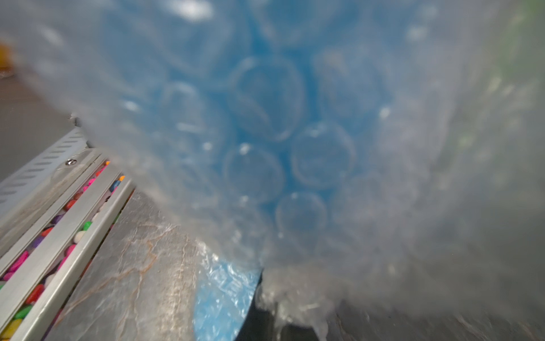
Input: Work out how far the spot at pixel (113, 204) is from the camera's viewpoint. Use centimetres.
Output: 19 centimetres
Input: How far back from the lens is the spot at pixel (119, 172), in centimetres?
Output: 22 centimetres
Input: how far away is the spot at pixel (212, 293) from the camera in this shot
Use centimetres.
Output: 13 centimetres
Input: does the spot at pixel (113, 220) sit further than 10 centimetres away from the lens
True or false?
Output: true
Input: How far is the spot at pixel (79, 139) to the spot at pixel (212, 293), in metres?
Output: 0.29 metres
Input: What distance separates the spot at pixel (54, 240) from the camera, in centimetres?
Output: 16 centimetres
